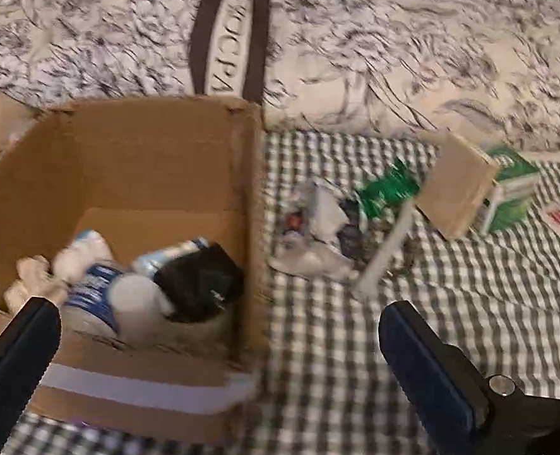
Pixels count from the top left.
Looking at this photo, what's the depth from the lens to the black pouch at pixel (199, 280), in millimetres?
290mm

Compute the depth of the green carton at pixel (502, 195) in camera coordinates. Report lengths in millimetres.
396mm

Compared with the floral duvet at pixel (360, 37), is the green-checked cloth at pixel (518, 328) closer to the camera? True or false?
true

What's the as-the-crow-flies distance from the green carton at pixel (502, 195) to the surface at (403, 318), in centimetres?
37.7cm

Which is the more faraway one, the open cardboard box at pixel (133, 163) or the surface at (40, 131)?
the open cardboard box at pixel (133, 163)

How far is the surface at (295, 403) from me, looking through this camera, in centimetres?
28.6cm

